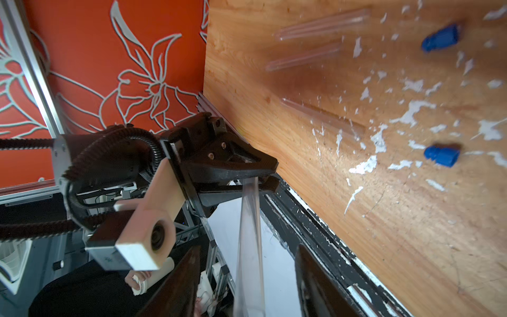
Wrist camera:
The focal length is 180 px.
1. Along the line the hand is pointing, how far ahead of the fingertips does the blue stopper at x=444, y=155 lie (mm)?
85
2. Could you work out how far sideways the hand needs to shift to line up with the blue stopper at x=444, y=155 (mm)? Positive means right.
+180
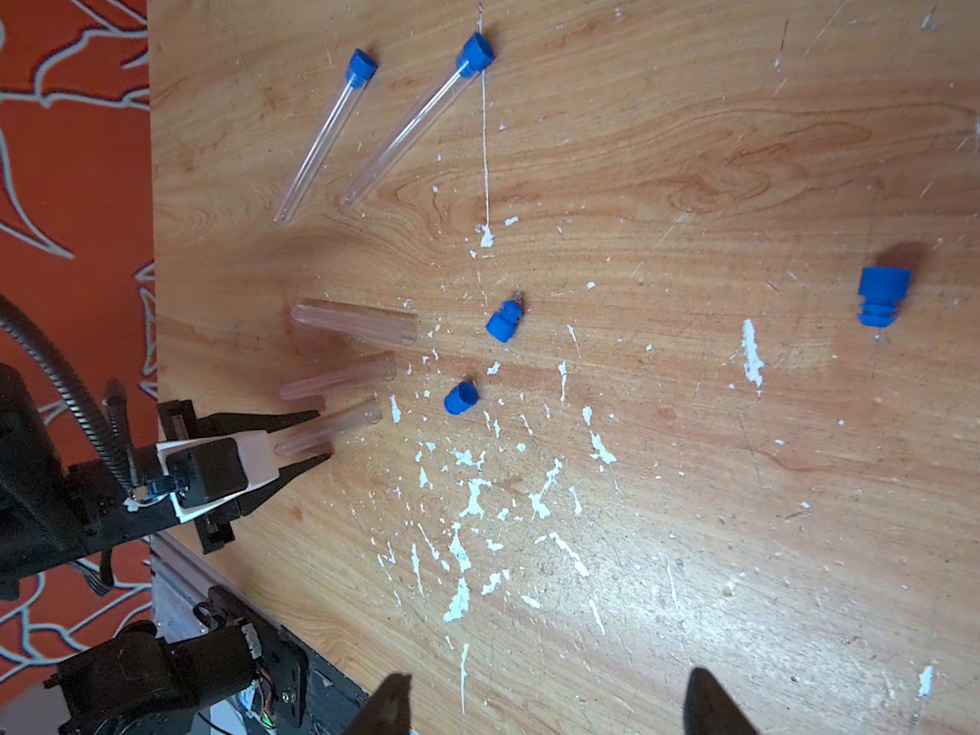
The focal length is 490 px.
3. Along the line the hand is pointing, how far ahead of the fingertips does the stoppered test tube at x=361, y=65 lie (mm)?
357
4. Could you work out how far sideways the hand needs to shift to line up with the bare tube at x=317, y=432 (mm)? Positive means right.
-196
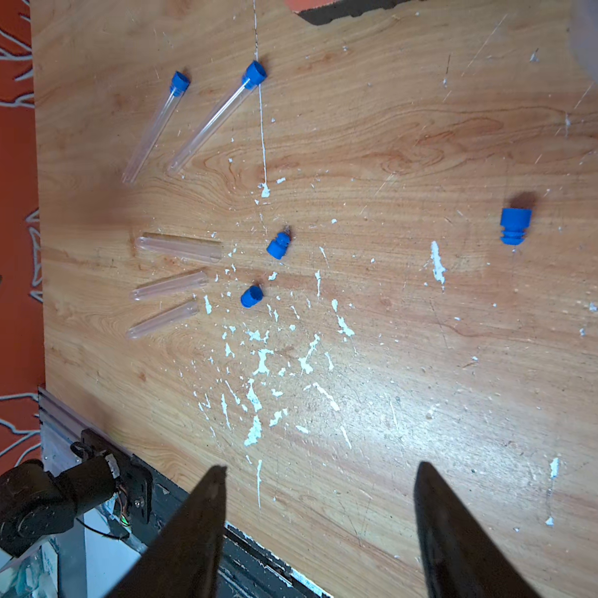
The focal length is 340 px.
5. Along the line the hand is pointing, how far ahead of the fingertips does the blue stopper at x=517, y=219 lie (mm)?
136
6. Could you work out how far sideways the hand needs to shift to line up with the stoppered test tube at x=254, y=75 (mm)? Positive means right.
-65
